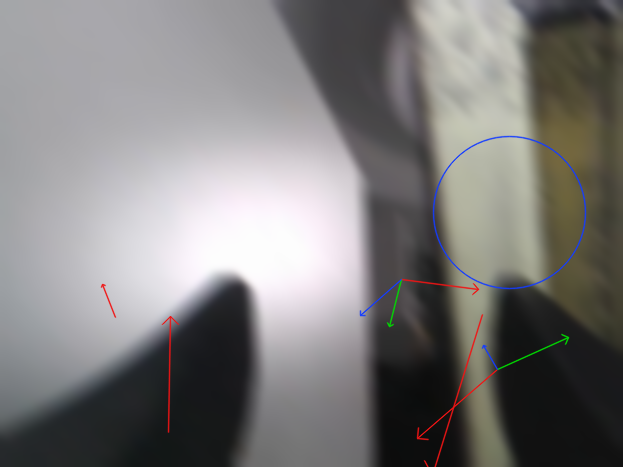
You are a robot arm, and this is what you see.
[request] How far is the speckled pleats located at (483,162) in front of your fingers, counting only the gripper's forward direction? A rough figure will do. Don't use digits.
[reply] three centimetres
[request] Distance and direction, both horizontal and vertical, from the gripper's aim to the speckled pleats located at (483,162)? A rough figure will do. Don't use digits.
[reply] right two centimetres and up two centimetres
